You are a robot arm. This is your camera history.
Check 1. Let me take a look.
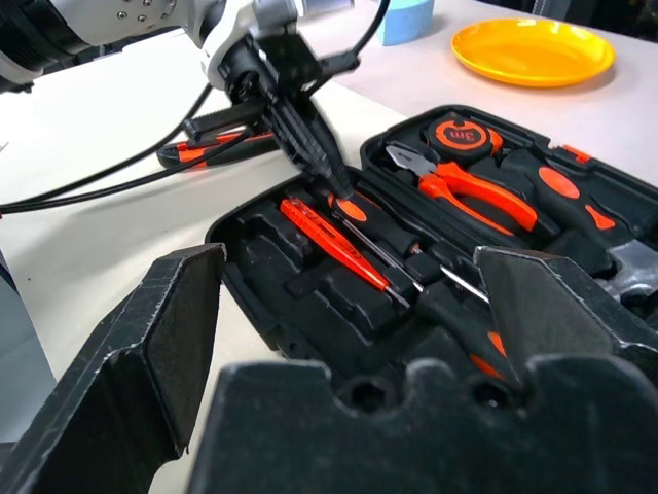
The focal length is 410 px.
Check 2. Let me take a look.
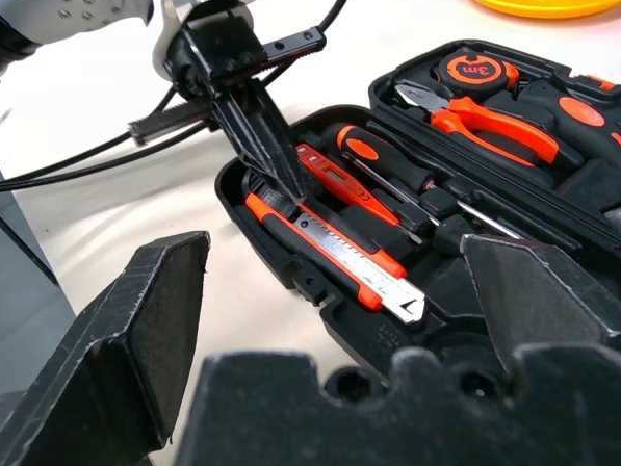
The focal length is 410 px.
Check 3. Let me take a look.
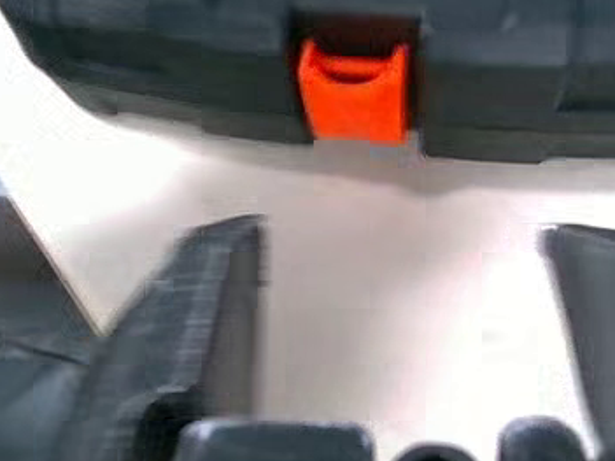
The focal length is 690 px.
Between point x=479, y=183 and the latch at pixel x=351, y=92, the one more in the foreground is the latch at pixel x=351, y=92.
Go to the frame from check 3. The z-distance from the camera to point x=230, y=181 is 23.1 centimeters.
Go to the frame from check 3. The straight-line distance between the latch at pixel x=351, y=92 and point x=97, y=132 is 11.1 centimeters.
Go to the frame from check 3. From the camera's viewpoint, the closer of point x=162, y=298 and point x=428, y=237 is point x=162, y=298.
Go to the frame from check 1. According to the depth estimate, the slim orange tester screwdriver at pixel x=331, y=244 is 27.7 centimeters from the camera.
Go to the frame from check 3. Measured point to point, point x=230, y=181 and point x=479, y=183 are 8.0 centimeters apart.
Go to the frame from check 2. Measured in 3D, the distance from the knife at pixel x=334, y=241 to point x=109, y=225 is 17.8 centimeters.
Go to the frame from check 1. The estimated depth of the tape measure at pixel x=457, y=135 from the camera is 35.5 centimeters.
